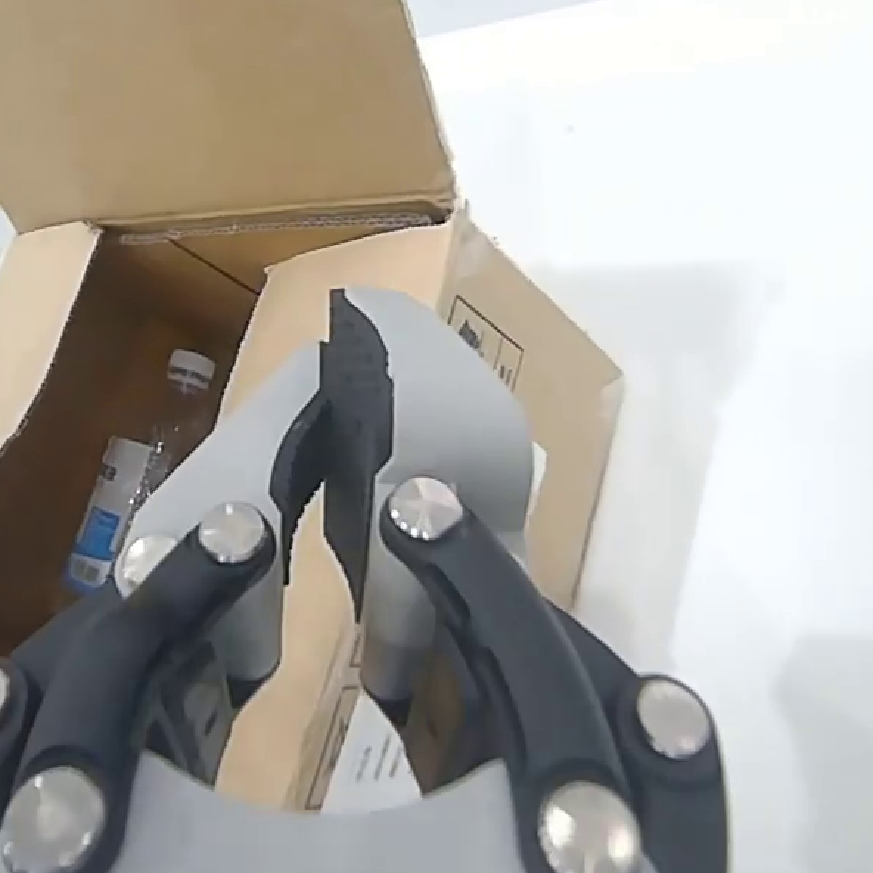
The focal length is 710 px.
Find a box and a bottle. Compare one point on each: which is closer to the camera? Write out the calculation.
Box: pixel (183, 83), depth ≈ 25.0 cm
Bottle: pixel (131, 468), depth ≈ 43.2 cm
Compare the depths: 25.0 < 43.2
Closer: box
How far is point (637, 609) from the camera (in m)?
0.287
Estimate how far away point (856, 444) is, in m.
0.260
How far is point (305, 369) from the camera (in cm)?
11.9
